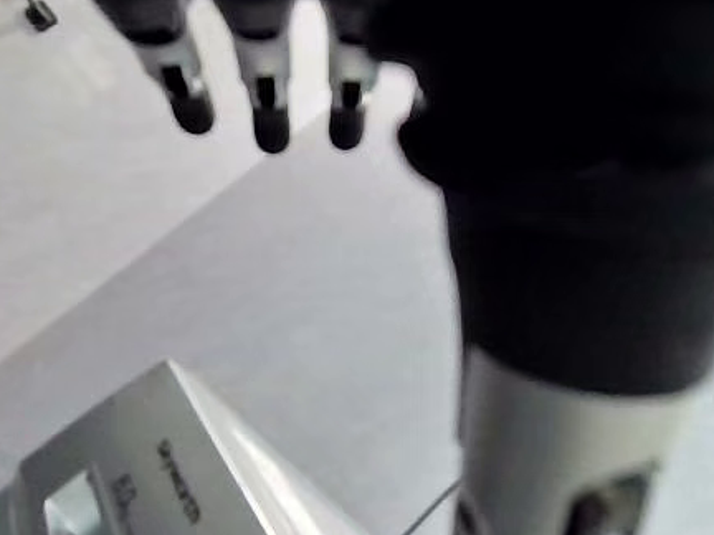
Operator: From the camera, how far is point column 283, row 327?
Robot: It's about 1.070 m away.
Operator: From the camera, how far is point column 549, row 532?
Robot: It's about 0.080 m away.
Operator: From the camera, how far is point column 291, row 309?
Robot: It's about 1.098 m away.
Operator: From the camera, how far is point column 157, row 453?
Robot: It's about 0.280 m away.
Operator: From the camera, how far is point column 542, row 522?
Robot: It's about 0.079 m away.
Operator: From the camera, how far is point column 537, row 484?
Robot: It's about 0.077 m away.
